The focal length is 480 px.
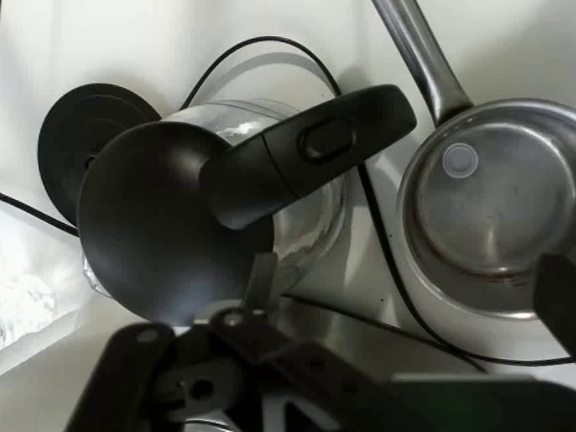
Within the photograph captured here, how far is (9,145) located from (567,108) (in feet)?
1.67

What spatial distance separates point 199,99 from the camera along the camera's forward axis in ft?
1.45

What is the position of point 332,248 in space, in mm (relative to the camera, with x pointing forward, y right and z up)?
(436, 41, -30)

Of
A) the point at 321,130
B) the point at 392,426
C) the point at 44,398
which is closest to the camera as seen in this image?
the point at 392,426

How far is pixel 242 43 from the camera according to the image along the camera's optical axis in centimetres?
42.0

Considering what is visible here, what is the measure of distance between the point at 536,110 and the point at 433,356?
0.21 m

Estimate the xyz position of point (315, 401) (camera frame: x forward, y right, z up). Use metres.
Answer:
(0.082, 0.005, -0.032)

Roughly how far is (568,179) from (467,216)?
0.08 meters

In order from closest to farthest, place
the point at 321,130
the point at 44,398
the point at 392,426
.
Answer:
the point at 392,426 < the point at 321,130 < the point at 44,398

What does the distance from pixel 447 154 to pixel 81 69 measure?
34.9 cm

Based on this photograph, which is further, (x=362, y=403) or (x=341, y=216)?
(x=341, y=216)

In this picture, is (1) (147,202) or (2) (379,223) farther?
(2) (379,223)

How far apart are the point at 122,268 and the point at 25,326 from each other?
11.42 inches

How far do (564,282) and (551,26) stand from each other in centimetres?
29.9

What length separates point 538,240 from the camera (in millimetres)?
381

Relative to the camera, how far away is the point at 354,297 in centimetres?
43.8

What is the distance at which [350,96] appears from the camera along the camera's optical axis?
26.0 centimetres

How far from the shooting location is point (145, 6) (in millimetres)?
440

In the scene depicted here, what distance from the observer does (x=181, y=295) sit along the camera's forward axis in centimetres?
26.4

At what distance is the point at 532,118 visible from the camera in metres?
0.34

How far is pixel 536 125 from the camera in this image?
357 millimetres

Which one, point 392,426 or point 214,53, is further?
point 214,53

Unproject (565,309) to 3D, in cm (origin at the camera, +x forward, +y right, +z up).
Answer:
(13.7, 8.2, -2.8)
